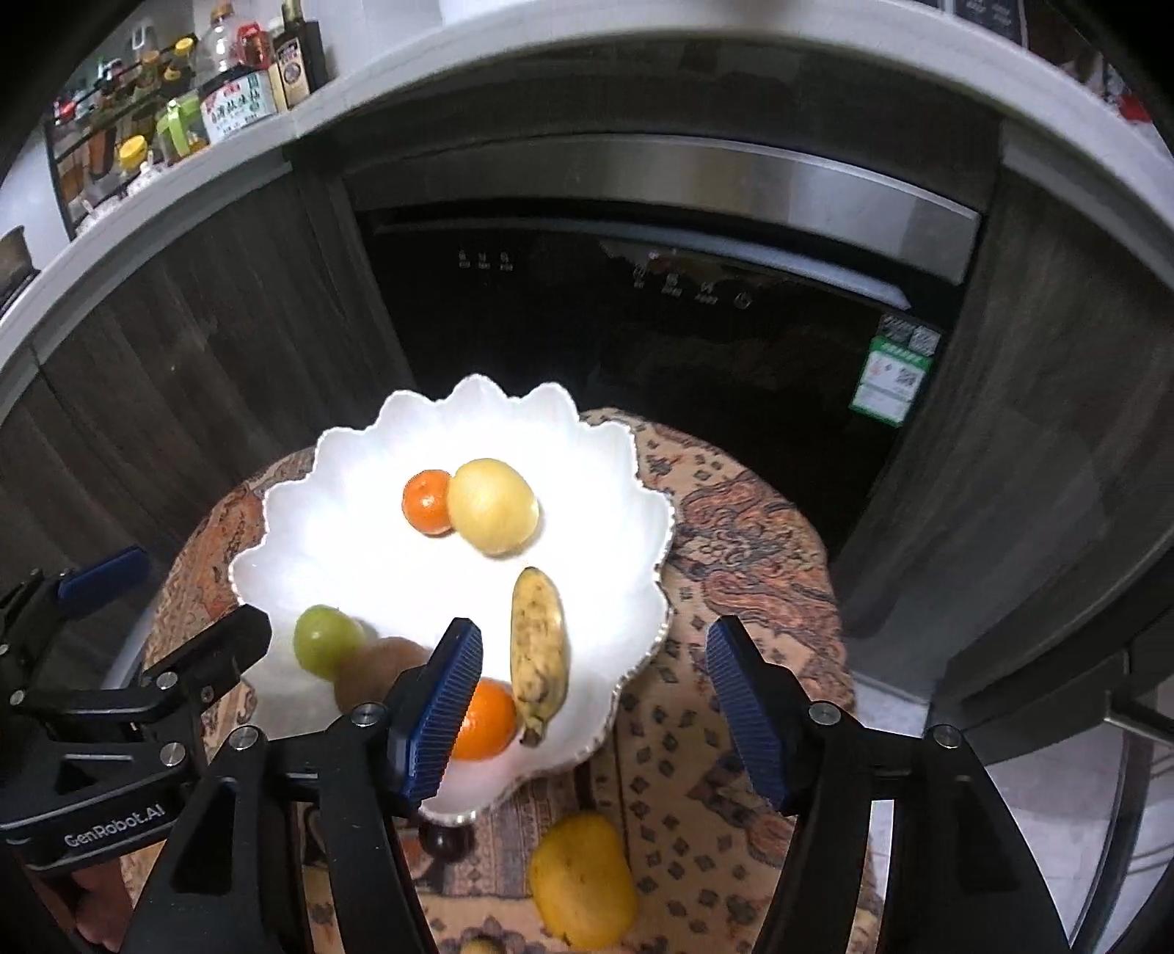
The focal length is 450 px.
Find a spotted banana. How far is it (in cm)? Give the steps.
Position in the image: (540, 654)
Edge pixels: (510, 656), (569, 656)
Apparent size = 569 - 510 = 59 px
True size: about 3.2 cm
Distance from the camera = focal length * true size / apparent size = 450 * 3.2 / 59 = 24.4 cm
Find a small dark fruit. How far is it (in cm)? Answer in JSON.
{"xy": [445, 841], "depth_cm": 17.9}
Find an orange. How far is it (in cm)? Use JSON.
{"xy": [489, 720], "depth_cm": 20.1}
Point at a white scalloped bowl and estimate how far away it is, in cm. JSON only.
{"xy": [353, 448], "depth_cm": 31.1}
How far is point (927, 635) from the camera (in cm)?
44.2
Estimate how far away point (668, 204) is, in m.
0.265
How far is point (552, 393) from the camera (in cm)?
30.0
